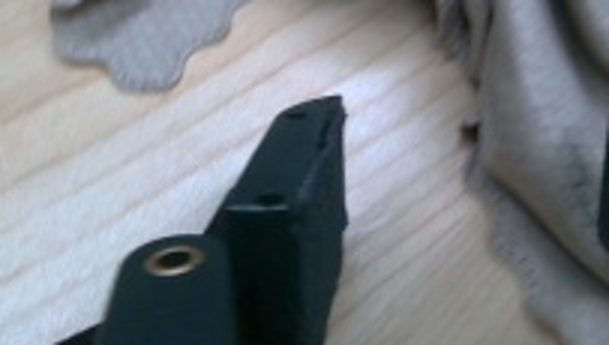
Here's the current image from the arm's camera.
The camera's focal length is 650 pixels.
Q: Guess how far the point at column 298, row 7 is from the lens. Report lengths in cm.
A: 14.2 cm
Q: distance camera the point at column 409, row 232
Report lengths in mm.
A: 116 mm
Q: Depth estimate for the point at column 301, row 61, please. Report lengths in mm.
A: 135 mm
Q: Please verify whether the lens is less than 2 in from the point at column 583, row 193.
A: no
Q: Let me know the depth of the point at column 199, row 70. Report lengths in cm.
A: 13.4 cm
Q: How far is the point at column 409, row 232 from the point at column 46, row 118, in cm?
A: 7.1 cm
